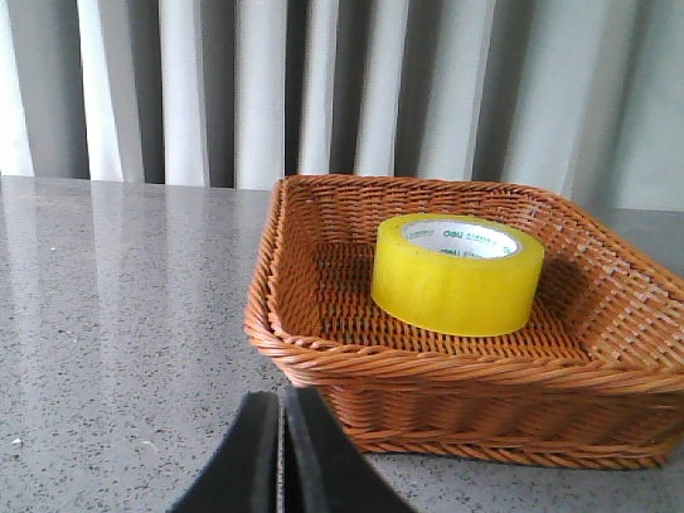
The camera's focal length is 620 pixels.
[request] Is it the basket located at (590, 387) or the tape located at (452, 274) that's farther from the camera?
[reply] the tape
